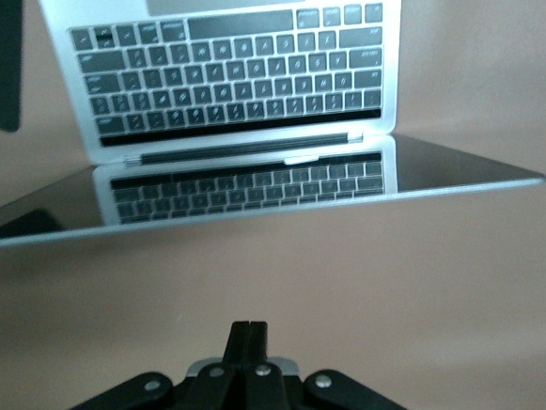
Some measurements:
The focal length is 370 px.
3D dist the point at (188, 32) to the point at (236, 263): 241 mm
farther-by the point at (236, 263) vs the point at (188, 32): 101 mm
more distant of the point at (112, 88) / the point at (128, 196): the point at (112, 88)
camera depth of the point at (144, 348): 452 mm
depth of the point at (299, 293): 438 mm
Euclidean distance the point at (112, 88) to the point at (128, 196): 118 mm
